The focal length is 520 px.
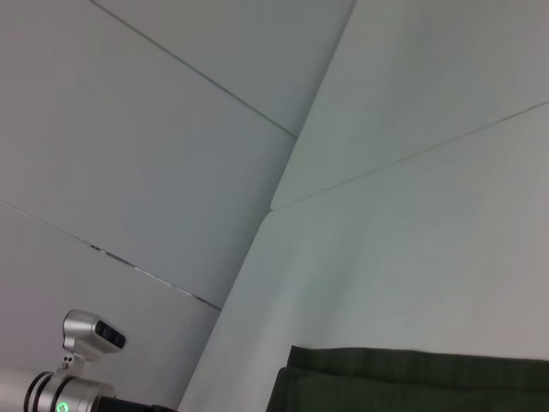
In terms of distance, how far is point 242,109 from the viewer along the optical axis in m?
1.080

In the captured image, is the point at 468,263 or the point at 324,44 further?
the point at 324,44

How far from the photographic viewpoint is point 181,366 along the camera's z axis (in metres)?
0.984

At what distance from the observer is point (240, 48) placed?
108.9 cm

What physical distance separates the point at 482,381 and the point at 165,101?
809 mm

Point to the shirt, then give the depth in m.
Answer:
(412, 381), 0.433 m

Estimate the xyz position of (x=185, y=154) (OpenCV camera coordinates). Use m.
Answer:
(-0.185, -0.105, 1.024)

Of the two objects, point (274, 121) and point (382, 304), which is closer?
point (382, 304)

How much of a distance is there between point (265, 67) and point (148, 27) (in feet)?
0.814

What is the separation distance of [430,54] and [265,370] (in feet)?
1.618

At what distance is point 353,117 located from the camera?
34.55 inches

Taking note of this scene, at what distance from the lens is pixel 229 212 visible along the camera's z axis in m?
1.052

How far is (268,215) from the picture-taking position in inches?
39.71

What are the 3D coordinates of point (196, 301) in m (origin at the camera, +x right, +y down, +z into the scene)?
(-0.160, 0.181, 1.010)

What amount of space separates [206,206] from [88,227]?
0.725 ft

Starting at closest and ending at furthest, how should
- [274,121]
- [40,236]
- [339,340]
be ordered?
[339,340] < [40,236] < [274,121]

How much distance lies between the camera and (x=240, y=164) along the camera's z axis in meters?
1.069

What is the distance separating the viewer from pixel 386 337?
49.8 centimetres
